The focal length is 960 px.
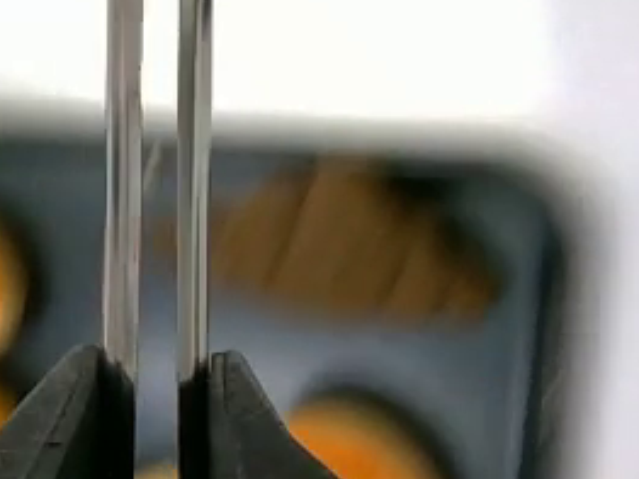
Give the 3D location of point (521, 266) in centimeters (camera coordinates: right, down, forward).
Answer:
(7.2, 1.0, 35.7)

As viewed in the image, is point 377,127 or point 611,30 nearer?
point 611,30

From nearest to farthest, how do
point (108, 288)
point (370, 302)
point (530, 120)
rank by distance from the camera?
1. point (370, 302)
2. point (530, 120)
3. point (108, 288)

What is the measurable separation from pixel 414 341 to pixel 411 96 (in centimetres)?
9.4

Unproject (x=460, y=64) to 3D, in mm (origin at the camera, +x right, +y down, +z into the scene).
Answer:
(49, -62, 351)

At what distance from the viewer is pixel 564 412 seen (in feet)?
1.20

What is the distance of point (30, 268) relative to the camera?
426 millimetres

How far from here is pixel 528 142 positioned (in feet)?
1.14

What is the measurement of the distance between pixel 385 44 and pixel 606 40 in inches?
2.97

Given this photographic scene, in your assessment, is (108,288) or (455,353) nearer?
(455,353)

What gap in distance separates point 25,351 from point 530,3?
0.27 meters

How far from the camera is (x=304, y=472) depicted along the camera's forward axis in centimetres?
9.5

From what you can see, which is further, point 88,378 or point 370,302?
point 370,302

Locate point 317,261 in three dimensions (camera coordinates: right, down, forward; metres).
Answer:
(-0.002, 0.007, 0.315)

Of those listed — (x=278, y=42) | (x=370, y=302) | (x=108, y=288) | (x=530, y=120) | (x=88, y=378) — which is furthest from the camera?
(x=108, y=288)

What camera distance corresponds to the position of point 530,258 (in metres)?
0.36

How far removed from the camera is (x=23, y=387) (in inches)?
17.30

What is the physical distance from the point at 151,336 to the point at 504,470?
0.486 ft

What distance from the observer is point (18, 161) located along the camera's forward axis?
416mm

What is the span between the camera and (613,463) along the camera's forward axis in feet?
1.19

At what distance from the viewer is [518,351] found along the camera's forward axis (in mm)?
365

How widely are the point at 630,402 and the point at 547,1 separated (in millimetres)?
145
